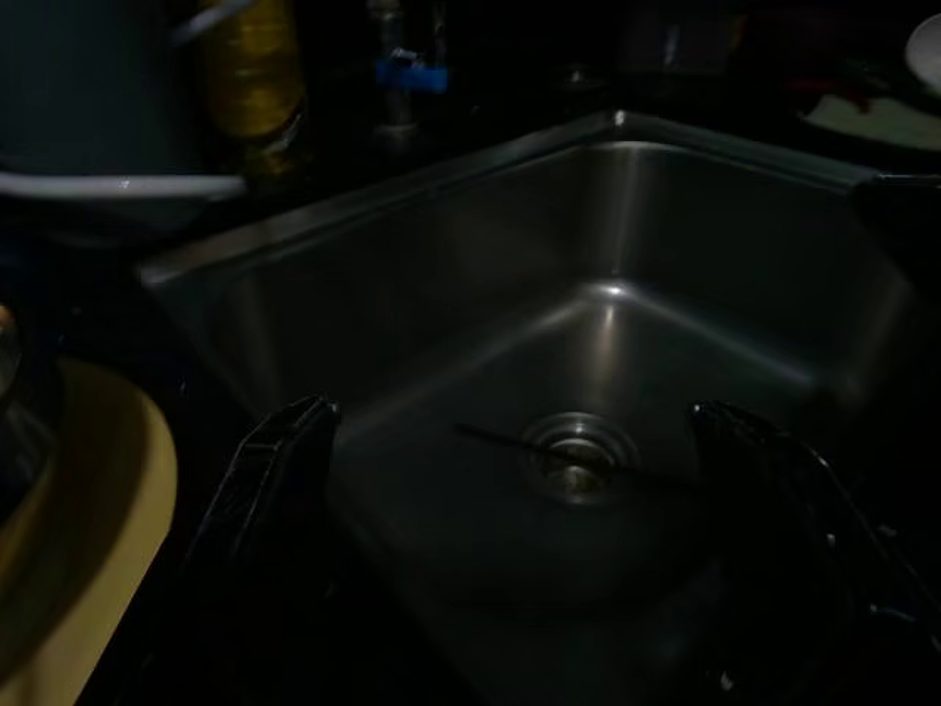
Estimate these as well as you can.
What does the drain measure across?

0.107 meters.

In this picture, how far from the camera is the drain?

0.546 meters.

